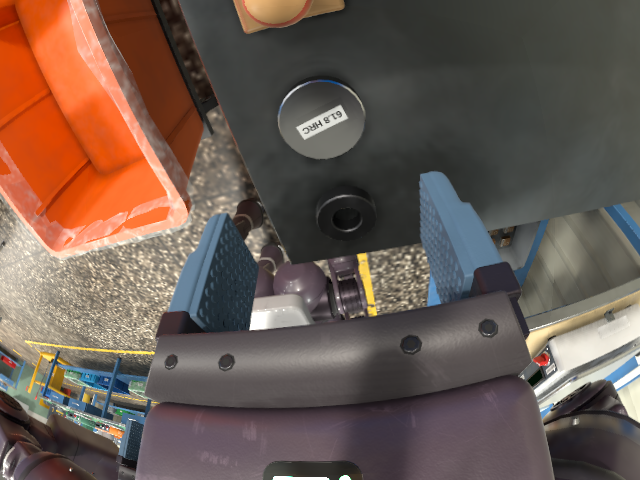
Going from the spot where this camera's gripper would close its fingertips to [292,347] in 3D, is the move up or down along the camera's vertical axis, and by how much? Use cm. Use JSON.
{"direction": "down", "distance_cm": 3.1}

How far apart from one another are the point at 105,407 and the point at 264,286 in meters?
3.095

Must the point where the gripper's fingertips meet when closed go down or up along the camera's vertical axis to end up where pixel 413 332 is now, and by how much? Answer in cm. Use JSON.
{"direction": "down", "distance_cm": 2.6}

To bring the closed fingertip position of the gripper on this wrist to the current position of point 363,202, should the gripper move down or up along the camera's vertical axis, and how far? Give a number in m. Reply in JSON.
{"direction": "up", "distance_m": 0.024}

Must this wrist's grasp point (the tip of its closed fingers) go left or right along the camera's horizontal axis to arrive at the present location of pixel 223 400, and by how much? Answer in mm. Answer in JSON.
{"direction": "left", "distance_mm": 26}

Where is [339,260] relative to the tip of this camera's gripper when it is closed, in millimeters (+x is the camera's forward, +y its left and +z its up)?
(711, -51, -64)

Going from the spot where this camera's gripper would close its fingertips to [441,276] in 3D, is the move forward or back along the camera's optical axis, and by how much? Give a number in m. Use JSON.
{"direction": "back", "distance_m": 0.027}

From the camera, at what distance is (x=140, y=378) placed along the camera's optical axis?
2.595 m

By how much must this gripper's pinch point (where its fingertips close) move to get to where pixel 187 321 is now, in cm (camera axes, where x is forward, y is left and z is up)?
(-4.4, 4.6, -3.2)

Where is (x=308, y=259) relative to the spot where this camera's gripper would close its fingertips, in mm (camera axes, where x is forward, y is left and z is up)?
(180, 16, -27)

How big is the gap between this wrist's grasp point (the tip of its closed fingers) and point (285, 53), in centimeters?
12.5

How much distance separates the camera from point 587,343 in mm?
430

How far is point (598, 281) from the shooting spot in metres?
0.786

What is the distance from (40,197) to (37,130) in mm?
224

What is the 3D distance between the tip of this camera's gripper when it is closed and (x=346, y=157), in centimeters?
11.4

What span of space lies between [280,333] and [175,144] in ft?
2.237

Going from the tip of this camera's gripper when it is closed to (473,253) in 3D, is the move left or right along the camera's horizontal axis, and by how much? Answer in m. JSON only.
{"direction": "right", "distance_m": 0.040}

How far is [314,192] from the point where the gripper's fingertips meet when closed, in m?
0.125

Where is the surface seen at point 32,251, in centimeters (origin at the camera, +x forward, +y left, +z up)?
(147.1, 210.8, -8.4)

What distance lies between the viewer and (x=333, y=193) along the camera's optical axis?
0.795 ft
